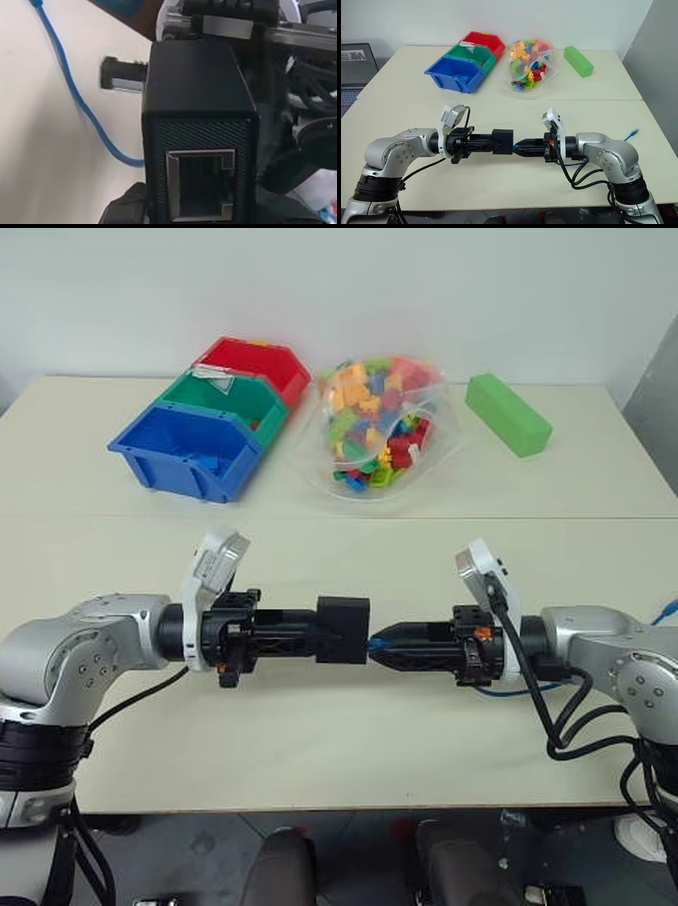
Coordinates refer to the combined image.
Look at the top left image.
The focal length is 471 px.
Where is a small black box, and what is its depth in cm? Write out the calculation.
Location: (197, 177)
Edge pixels: (148, 197), (253, 197)
Apparent span = 253 − 148 = 105 px
Actual span ≈ 1.9 cm
Distance = focal length × actual span ÷ apparent span = 471 × 1.9 ÷ 105 = 8.5 cm
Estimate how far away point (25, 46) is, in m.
0.42
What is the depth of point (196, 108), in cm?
8.2
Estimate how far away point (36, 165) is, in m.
0.31
